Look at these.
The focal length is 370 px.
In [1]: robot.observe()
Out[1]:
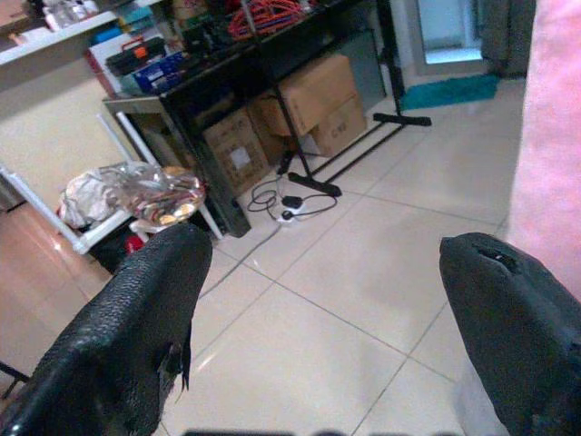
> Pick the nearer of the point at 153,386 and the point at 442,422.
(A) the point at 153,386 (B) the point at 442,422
A
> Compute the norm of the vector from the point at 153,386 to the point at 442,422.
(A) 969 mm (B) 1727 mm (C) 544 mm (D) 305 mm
A
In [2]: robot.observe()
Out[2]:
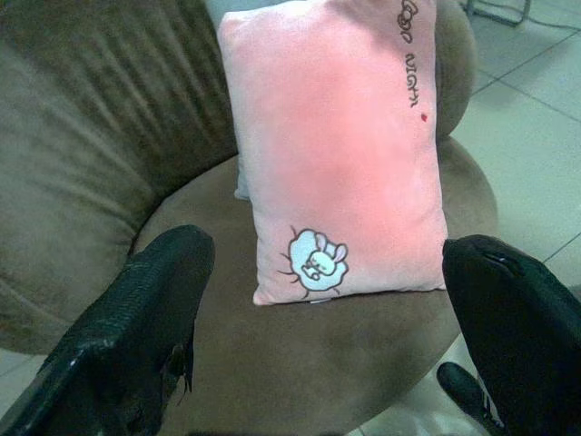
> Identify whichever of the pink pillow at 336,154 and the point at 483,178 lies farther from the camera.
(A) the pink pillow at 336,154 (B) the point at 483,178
B
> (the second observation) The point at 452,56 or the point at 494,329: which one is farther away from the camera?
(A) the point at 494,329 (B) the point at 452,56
B
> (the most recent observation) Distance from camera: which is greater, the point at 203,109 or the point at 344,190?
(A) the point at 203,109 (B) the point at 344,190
A
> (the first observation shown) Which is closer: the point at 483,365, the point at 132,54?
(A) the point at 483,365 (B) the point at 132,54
A
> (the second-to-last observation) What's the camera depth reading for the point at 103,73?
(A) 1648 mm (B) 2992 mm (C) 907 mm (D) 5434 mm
A
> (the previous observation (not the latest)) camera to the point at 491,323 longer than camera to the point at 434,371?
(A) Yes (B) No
B
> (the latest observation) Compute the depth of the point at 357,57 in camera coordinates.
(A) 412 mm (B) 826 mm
A
